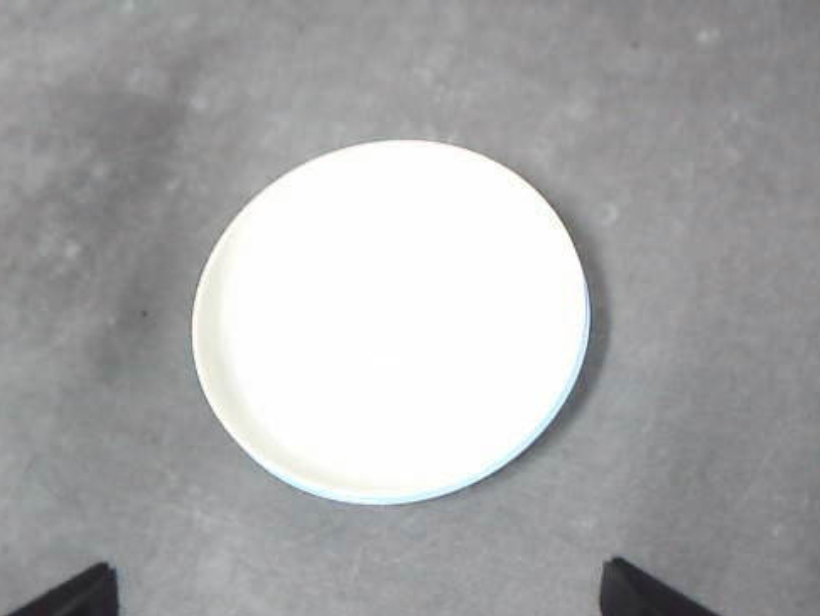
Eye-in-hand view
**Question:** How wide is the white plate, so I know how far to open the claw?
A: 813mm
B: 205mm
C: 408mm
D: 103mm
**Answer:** B

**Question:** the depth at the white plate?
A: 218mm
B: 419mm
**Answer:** B

